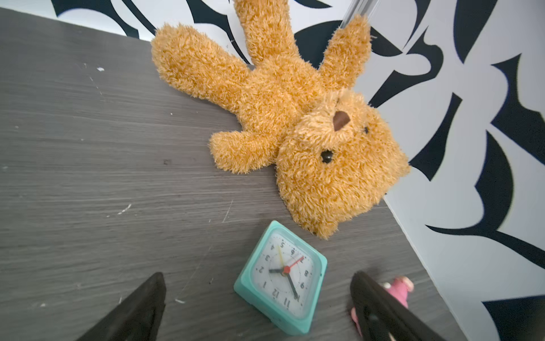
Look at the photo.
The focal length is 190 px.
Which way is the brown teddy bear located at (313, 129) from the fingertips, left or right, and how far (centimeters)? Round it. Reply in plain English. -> Close to 4 cm to the right.
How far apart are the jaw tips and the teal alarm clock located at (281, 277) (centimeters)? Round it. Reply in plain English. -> About 6 cm straight-line.
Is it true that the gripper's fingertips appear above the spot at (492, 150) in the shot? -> No.
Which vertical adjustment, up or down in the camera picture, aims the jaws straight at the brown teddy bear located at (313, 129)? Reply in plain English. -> Up, toward the brown teddy bear located at (313, 129).
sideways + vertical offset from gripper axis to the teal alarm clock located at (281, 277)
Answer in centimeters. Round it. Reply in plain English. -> In the end effector's frame, pointing the fingers straight at the teal alarm clock located at (281, 277) calls for a shift of 1 cm to the right and 5 cm down.
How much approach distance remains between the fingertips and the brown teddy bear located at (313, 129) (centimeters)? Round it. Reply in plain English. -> The brown teddy bear located at (313, 129) is 11 cm ahead.
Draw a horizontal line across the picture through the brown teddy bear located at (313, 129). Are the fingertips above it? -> No.
